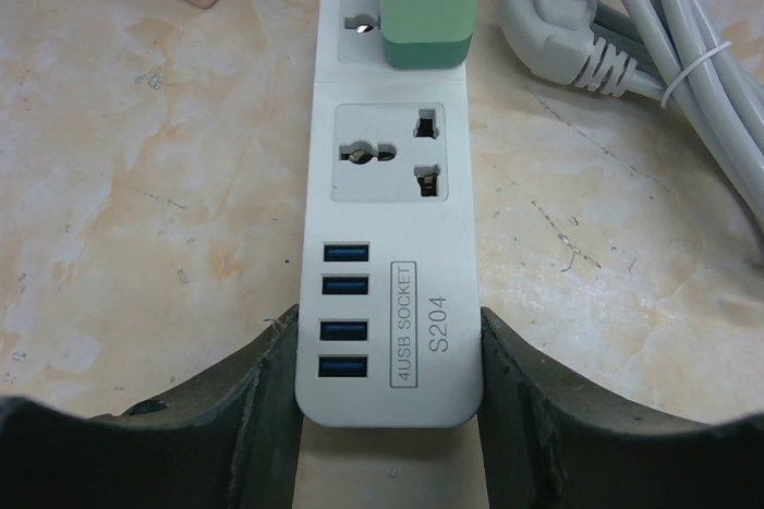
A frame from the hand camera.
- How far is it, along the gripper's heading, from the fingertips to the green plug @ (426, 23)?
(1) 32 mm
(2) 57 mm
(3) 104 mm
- 2
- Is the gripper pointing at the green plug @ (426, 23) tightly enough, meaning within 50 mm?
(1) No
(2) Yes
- 1
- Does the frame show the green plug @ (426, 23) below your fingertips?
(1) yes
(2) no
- 2
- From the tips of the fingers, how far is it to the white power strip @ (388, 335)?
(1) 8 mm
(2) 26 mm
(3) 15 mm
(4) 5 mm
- 2
